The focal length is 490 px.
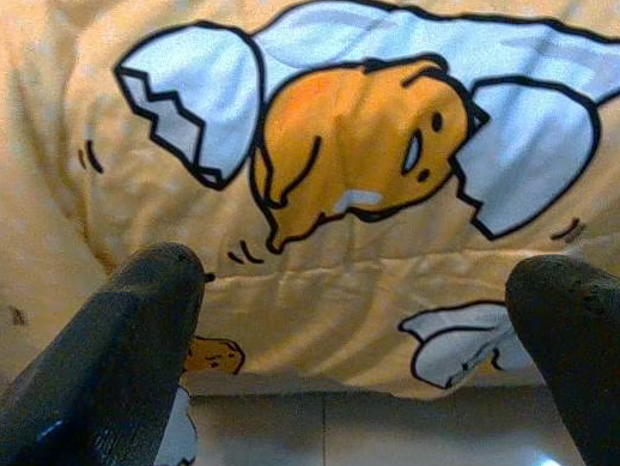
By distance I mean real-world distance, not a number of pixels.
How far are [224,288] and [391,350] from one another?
169 millimetres

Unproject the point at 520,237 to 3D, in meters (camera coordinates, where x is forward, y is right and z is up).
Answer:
(0.342, 0.150, -0.003)

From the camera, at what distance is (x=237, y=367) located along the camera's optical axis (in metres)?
0.543

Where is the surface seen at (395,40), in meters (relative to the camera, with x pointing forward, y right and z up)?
(0.308, 0.055, 0.124)

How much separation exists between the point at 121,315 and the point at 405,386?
459 millimetres

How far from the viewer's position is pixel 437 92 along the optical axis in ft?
0.981

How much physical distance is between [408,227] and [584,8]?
0.580ft

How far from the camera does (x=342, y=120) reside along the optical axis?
308 millimetres

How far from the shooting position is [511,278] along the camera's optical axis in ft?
0.336

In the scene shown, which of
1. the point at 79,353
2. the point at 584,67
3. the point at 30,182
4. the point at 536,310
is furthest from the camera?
the point at 30,182

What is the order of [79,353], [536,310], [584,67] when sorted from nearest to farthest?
1. [79,353]
2. [536,310]
3. [584,67]

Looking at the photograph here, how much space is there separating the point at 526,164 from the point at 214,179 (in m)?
0.208

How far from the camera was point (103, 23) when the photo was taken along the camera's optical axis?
34.1cm

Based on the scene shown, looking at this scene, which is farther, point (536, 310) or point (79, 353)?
point (536, 310)

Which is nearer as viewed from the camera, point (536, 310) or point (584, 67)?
point (536, 310)

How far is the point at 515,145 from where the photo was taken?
30.3 centimetres

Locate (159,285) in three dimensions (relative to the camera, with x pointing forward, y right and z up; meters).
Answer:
(0.083, -0.026, -0.009)

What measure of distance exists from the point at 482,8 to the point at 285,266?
228mm

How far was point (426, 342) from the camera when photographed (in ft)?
1.431

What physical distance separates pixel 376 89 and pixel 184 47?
135mm

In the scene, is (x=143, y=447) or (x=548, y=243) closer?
(x=143, y=447)

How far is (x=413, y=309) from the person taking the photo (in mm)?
411

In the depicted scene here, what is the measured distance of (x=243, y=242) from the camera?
0.366m
